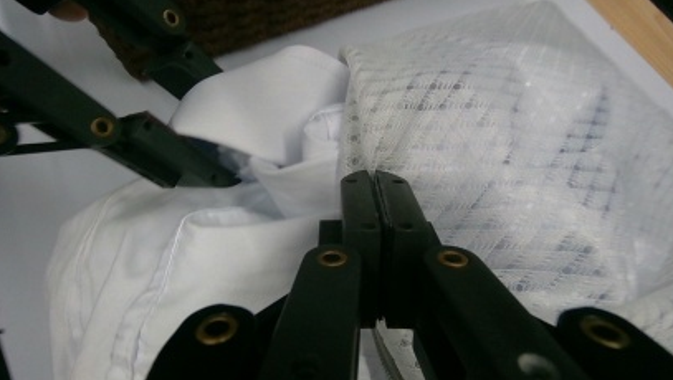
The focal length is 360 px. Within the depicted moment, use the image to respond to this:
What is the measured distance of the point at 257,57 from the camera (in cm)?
26.5

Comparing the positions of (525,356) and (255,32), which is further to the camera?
(255,32)

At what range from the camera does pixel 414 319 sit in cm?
7.9

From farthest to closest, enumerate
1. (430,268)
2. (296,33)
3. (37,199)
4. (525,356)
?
(296,33), (37,199), (430,268), (525,356)

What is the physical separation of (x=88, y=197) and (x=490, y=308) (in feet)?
0.784

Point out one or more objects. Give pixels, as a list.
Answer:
- mesh bag (501, 139)

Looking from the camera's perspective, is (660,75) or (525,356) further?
(660,75)

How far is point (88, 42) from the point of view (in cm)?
25.3

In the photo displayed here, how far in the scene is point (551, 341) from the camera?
51mm

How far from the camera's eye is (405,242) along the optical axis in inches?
3.08

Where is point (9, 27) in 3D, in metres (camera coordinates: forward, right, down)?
(0.247, -0.225, -0.112)

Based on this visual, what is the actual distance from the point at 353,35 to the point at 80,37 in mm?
197

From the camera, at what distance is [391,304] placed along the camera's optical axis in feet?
0.264

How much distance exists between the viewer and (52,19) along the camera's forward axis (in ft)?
0.837

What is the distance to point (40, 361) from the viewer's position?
19.0 centimetres

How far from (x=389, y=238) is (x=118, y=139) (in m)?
0.080

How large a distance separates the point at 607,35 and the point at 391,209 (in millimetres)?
345

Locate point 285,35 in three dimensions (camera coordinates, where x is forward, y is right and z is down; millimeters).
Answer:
(274, -39, -118)
